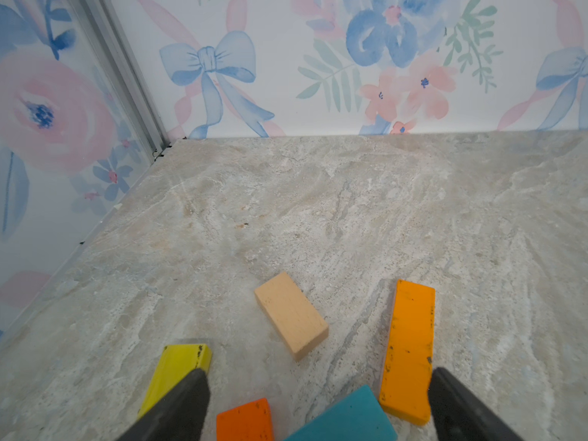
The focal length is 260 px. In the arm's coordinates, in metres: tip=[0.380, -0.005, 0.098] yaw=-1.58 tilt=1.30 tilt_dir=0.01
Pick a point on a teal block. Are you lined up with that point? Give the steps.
Teal block: at (338, 430)
Going straight down, the gripper lands at: (327, 426)
Gap right in the image ≈ 0.006 m
Gap up in the image ≈ -0.002 m
Image right, in the arm's axes = (cos(yaw), sin(yaw)) = (cos(-1.58), sin(-1.58)) = (-0.009, -1.000)
Image up, in the arm's axes = (-sin(yaw), cos(yaw)) = (1.000, -0.009)
Move = gap right × image right + gap up × image up = 0.006 × (-0.009, -1.000) + (-0.002) × (1.000, -0.009) = (-0.002, -0.006) m
New position = tip + move = (0.380, -0.005) + (-0.002, -0.006) = (0.378, -0.011) m
Length of the move = √((-0.002)² + (-0.006)²) = 0.006 m
Lined up (within 0.02 m)? 0.006 < 0.02, so yes
